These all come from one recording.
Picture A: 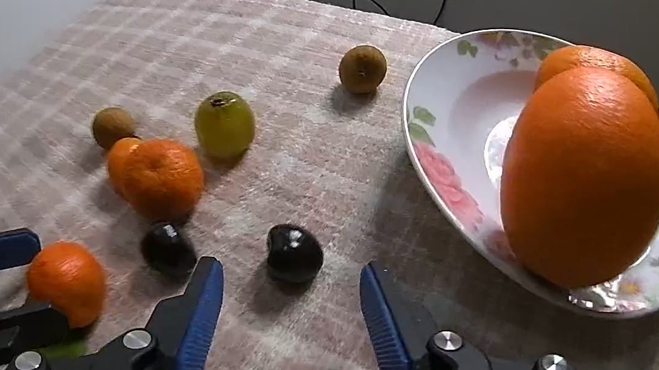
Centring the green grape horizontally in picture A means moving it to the right.
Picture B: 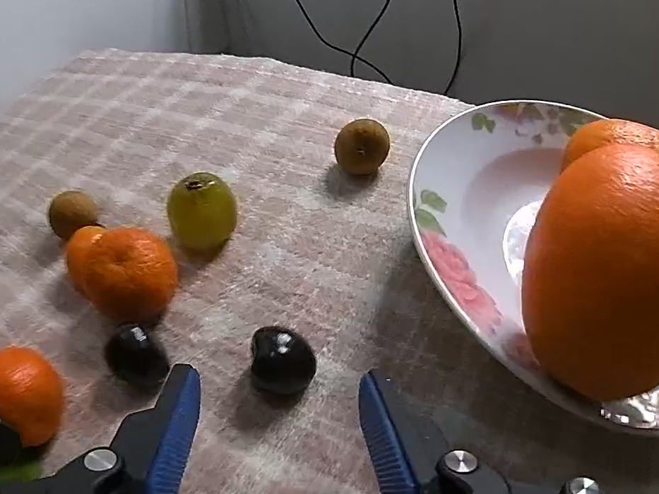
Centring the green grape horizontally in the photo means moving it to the right.
